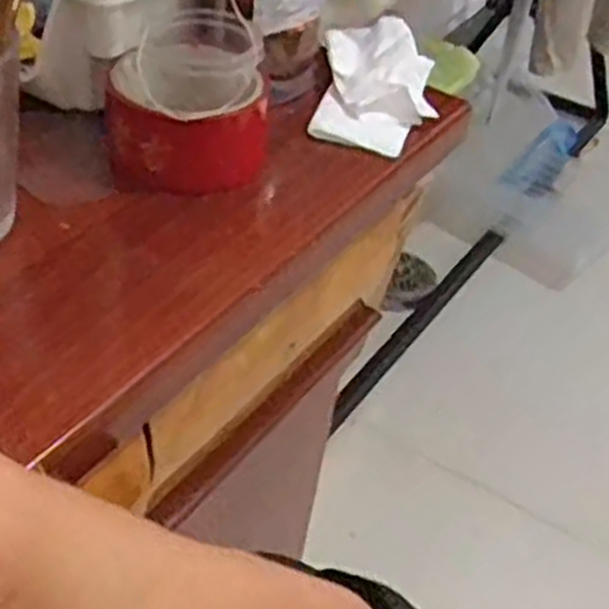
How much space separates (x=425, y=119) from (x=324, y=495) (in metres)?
0.81

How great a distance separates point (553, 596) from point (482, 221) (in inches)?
30.92

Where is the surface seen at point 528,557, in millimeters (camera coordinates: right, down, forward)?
(315, 357, 1337)

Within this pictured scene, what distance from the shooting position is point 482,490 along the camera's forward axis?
4.477 ft

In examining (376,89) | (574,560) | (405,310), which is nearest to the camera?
(376,89)

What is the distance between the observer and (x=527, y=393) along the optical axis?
185.5 cm

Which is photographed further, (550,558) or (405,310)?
(405,310)

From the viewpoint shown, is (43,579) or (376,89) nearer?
(43,579)

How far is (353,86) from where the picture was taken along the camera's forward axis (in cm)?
59.1

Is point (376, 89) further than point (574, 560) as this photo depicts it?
No

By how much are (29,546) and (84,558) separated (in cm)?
1.4

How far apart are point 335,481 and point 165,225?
88.0 centimetres

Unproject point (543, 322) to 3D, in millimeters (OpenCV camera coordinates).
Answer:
(462, 36, 1836)

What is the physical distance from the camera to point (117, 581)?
0.20m

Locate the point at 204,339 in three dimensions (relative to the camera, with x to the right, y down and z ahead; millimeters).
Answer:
(-48, 17, 449)

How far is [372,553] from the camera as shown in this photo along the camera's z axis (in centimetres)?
127.4

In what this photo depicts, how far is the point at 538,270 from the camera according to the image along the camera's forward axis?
1833 millimetres

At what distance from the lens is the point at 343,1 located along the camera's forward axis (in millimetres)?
1093

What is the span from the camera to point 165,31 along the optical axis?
51.0cm

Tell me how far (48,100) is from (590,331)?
142.5 centimetres

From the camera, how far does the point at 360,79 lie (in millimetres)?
601

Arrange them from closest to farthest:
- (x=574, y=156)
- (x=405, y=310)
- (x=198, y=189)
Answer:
(x=198, y=189), (x=405, y=310), (x=574, y=156)

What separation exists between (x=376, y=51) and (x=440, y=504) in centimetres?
89.4
